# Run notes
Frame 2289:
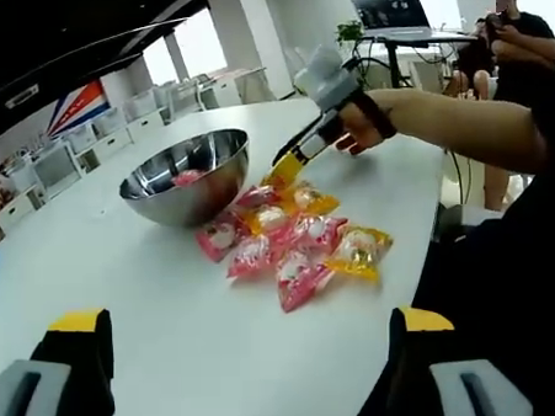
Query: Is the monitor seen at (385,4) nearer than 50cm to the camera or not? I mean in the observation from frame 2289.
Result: No.
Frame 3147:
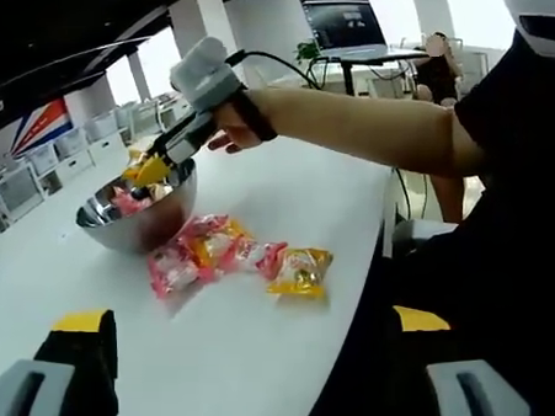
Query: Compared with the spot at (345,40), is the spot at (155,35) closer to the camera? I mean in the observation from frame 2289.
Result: No.
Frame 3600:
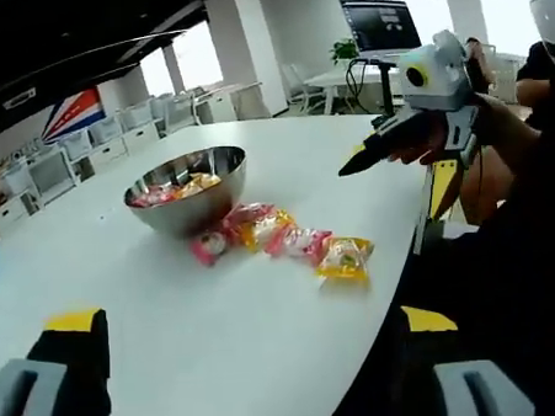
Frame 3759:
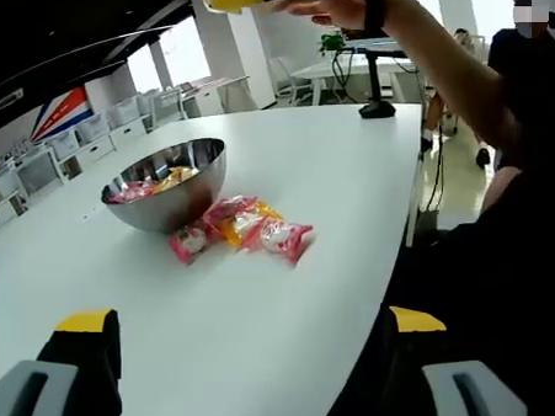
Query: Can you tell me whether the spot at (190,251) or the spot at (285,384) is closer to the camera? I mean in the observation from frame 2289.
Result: Looks like the spot at (285,384).
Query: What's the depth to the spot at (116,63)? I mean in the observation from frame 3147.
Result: The camera is 468.0cm from the spot at (116,63).
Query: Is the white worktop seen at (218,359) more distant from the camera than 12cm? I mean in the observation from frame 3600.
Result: Yes.
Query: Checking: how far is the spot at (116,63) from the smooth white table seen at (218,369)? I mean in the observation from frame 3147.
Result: Just about 692.9cm.
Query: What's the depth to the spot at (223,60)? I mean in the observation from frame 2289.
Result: About 466.2cm from the camera.
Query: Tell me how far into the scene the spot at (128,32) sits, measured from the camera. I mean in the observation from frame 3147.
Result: It's roughly 387.7cm from the lens.
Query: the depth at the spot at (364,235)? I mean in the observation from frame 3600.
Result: 30.4cm.
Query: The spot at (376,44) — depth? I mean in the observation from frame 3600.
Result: Approximately 76.5cm.
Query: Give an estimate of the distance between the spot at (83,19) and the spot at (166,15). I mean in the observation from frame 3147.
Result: Roughly 192.5cm in a straight line.
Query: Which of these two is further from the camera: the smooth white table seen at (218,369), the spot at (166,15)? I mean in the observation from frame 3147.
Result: The spot at (166,15) sits farther back.
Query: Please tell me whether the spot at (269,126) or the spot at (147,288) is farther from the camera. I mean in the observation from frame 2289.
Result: The spot at (269,126) is farther.
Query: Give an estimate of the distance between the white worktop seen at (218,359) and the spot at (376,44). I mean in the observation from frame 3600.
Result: About 101.0cm.
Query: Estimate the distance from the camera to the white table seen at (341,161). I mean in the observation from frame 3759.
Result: Roughly 42.8cm from the viewpoint.
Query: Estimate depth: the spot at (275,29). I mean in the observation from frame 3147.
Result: 400.2cm from the camera.
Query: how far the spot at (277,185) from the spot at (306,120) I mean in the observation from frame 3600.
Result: Just about 45.3cm.
